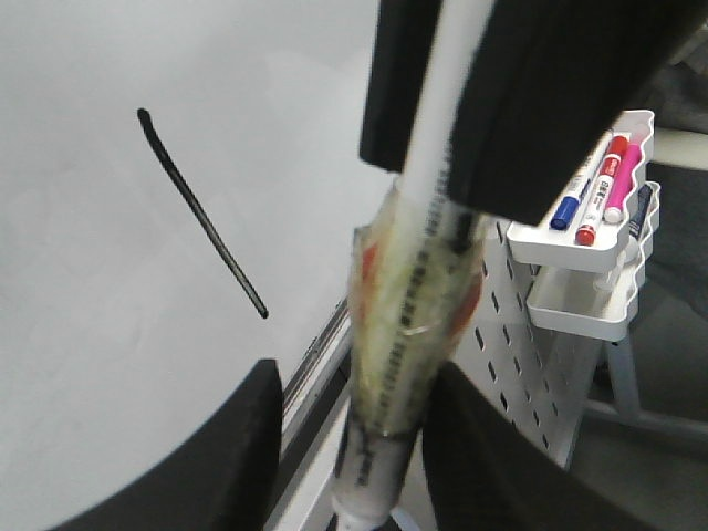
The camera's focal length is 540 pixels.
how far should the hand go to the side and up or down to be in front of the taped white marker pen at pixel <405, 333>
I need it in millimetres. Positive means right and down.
(9, -22)
